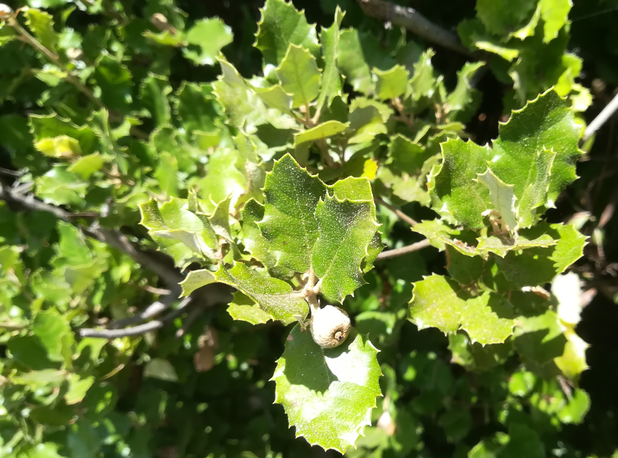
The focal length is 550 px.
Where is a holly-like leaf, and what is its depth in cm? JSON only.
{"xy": [327, 388], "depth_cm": 11.8}
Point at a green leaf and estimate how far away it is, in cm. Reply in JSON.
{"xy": [537, 151], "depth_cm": 12.7}
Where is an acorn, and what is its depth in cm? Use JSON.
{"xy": [330, 326], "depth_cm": 11.4}
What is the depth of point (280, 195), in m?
0.12
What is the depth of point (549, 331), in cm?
16.1
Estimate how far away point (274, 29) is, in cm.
15.1
